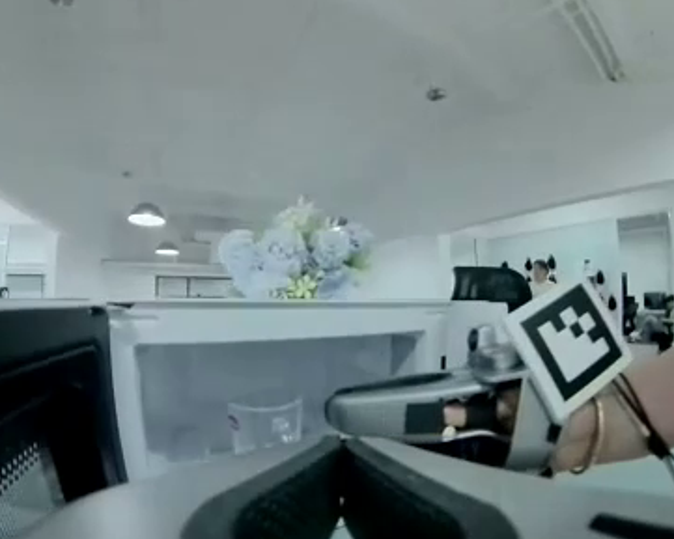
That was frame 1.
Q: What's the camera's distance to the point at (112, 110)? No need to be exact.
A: roughly 2.9 meters
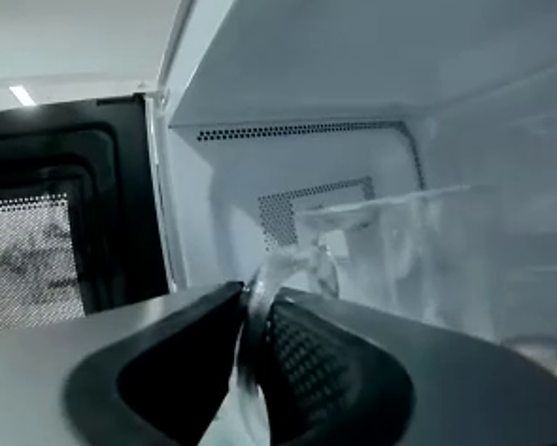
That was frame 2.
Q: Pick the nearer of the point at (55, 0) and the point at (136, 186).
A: the point at (136, 186)
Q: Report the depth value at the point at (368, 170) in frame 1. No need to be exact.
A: roughly 5.1 meters
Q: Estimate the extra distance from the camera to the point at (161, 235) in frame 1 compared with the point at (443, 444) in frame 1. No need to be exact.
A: roughly 6.1 meters
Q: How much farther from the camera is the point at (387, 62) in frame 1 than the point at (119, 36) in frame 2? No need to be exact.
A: 0.8 meters
